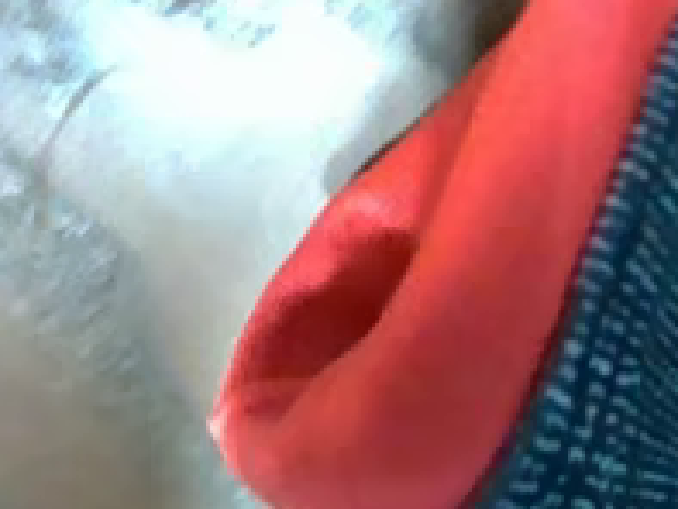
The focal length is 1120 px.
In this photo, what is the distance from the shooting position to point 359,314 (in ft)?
0.280

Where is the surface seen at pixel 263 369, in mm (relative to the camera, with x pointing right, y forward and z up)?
(-5, 92, -9)

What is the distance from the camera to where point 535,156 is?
0.070m

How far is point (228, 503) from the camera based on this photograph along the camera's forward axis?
4.23 inches

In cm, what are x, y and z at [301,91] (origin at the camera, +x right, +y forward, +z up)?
(-0.2, 8.6, 1.2)

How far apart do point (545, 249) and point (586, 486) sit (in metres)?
0.016

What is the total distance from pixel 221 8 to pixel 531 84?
26 millimetres

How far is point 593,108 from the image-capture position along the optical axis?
0.067 meters

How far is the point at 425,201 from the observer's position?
8.2cm

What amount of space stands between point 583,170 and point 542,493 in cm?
2.2

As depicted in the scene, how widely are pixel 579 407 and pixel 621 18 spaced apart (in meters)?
0.026

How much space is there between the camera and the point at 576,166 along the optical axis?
6.9cm

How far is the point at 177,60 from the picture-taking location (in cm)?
8.8

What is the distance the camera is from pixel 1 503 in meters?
0.114

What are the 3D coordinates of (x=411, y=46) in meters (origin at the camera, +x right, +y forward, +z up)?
(0.005, 0.082, 0.015)

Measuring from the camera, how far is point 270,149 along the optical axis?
0.293 feet
